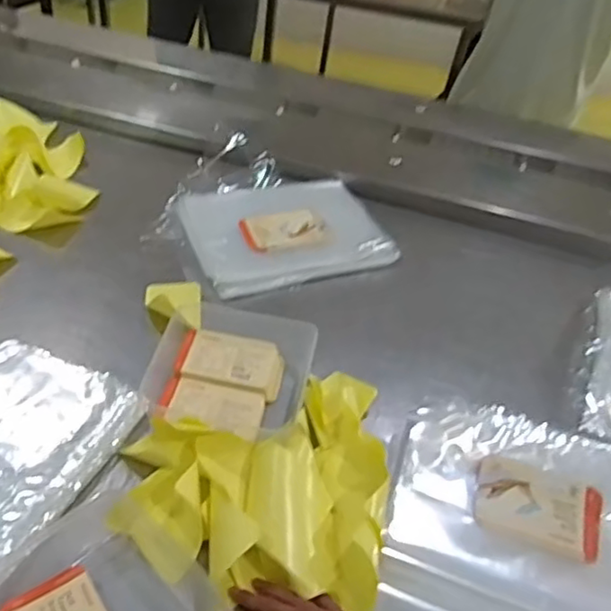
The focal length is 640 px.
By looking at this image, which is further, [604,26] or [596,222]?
[604,26]

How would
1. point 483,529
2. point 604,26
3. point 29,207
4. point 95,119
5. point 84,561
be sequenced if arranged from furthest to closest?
point 604,26, point 95,119, point 29,207, point 483,529, point 84,561

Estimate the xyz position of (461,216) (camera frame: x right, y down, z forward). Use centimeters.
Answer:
(27.1, -15.2, 120.2)

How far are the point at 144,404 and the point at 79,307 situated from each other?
0.24 meters

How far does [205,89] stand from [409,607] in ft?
4.28

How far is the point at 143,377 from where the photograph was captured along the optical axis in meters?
0.81

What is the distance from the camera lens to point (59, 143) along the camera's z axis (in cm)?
123.8

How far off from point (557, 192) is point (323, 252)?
47.7 cm

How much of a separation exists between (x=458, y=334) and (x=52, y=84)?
44.53 inches

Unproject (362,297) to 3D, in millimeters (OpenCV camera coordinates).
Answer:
(86, -9, 1037)

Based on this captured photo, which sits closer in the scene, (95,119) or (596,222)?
(596,222)

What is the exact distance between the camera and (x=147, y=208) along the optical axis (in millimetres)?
1147

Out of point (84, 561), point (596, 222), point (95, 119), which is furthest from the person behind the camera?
point (95, 119)

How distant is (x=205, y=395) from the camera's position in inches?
31.93

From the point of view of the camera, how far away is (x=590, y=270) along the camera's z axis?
1.15 metres

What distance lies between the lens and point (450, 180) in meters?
1.34

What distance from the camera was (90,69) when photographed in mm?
1537

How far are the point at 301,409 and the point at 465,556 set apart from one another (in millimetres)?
249

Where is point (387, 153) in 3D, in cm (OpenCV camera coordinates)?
(15.4, -29.3, 132.0)

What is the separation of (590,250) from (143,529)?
0.91 m

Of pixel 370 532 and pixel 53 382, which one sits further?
pixel 53 382

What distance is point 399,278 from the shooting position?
1.08 m

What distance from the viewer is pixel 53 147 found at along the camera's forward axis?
1241 millimetres
